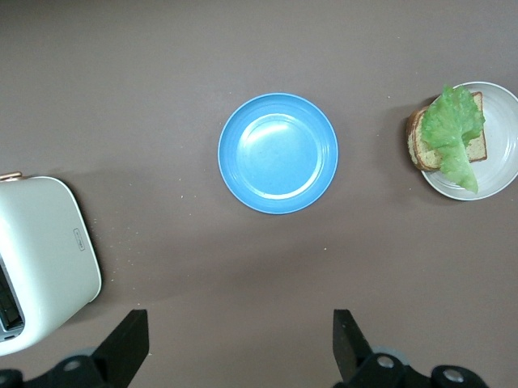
Would you be wrong to say the green lettuce leaf is in neither the centre nor the right of the picture?
1: no
2: yes
2
Suppose the green lettuce leaf stays put and the white toaster gets nudged away from it. Seen from the camera, does the white toaster slide right or left?
1: left
2: right
1
Turning the picture 90 degrees clockwise into portrait, which half would hold the white toaster, the bottom or top?
1: bottom
2: top
2
